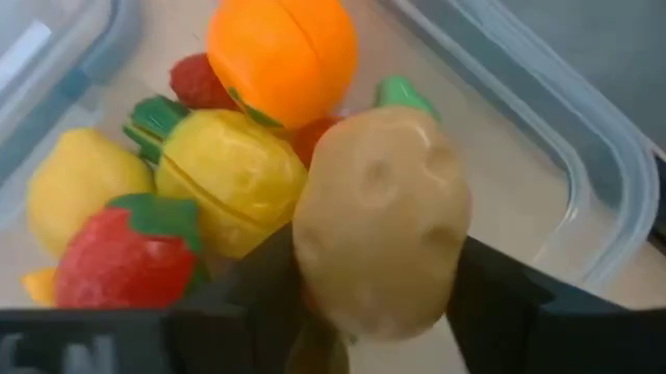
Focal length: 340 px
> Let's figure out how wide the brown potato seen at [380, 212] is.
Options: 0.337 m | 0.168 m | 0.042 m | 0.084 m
0.042 m
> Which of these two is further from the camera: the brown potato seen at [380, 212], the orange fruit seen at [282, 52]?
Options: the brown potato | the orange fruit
the orange fruit
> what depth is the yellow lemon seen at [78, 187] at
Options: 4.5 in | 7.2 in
4.5 in
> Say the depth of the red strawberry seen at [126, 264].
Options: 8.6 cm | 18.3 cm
8.6 cm
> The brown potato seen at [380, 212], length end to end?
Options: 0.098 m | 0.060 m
0.060 m
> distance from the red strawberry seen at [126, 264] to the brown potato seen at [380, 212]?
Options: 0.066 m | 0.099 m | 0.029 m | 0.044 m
0.066 m
